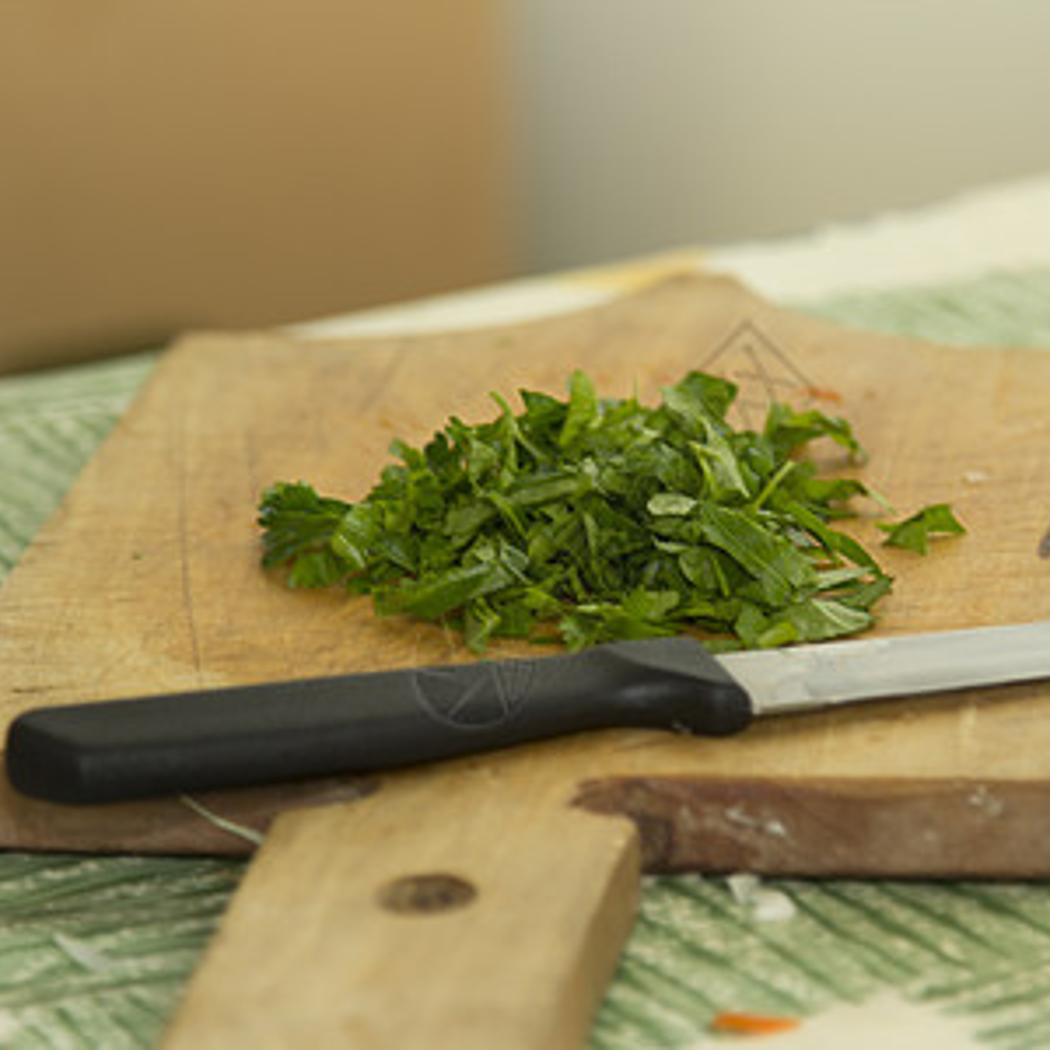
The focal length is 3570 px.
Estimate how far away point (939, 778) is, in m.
0.55
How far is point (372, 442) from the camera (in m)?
0.70
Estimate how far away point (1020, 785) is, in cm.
55.0
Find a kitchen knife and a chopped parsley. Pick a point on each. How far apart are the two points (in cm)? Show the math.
Kitchen knife: pixel (582, 701), depth ≈ 56.2 cm
Chopped parsley: pixel (603, 526), depth ≈ 61.6 cm
Difference in the image plane ≈ 2.8 cm
Depth difference = 61.6 - 56.2 = 5.4 cm
Distance = √(difference in the image plane² + depth difference²) = √(2.8² + 5.4²) = 6.1 cm
